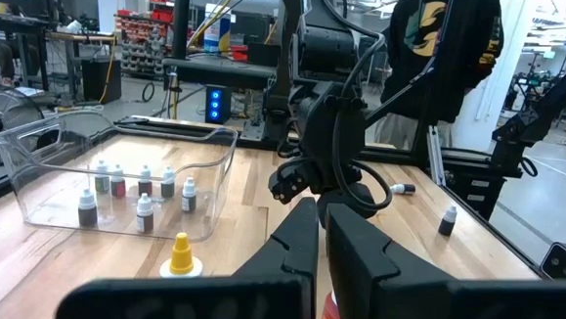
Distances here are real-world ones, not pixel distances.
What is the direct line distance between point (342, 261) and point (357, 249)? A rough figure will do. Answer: 0.01 metres.
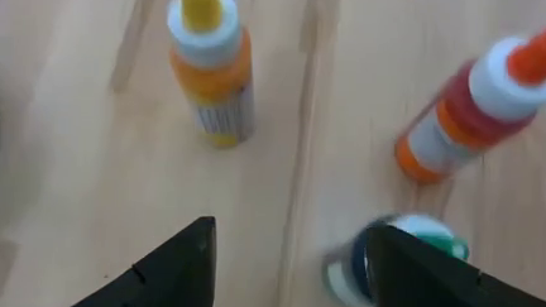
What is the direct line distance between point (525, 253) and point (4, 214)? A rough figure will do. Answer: 0.29 metres.
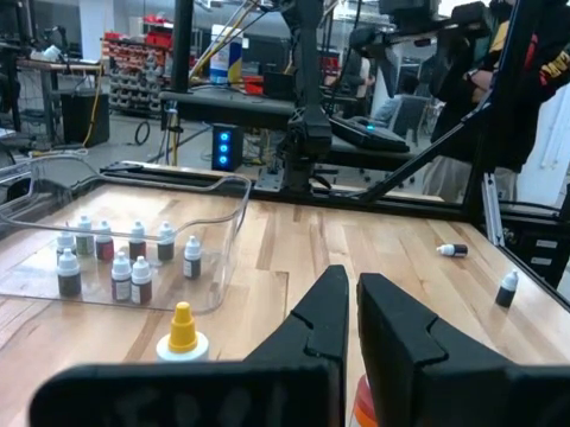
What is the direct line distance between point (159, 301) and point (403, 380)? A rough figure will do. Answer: 0.31 metres.
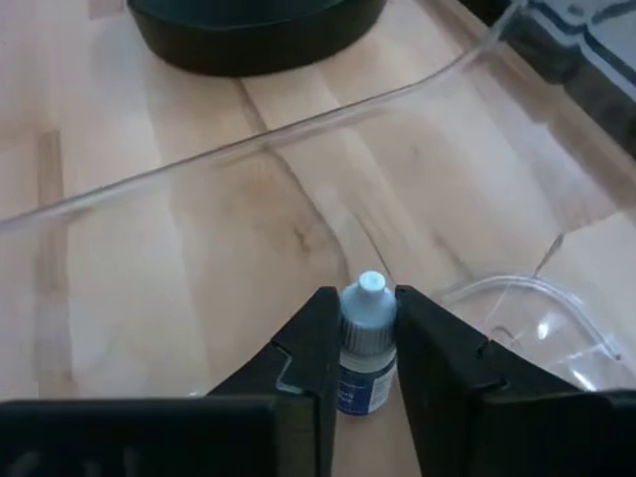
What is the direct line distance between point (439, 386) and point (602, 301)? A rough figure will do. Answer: 0.10 metres.
